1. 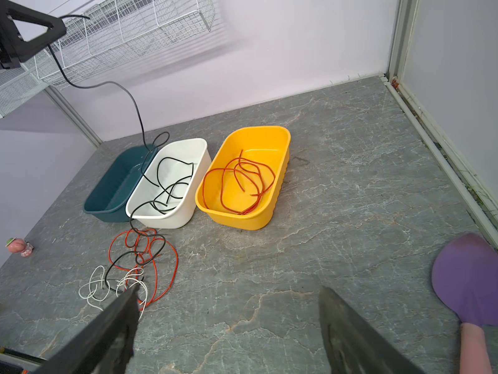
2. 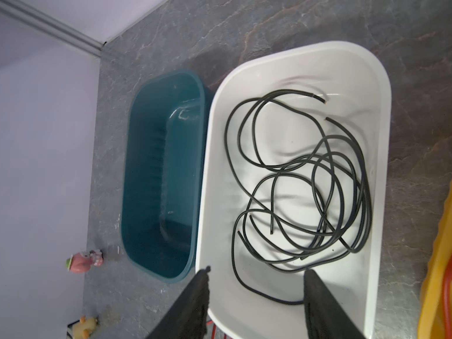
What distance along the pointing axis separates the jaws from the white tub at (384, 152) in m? It's 0.056 m.
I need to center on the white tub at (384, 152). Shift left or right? Right, judging by the image.
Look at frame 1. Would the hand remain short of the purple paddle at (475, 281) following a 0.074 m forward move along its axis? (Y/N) Y
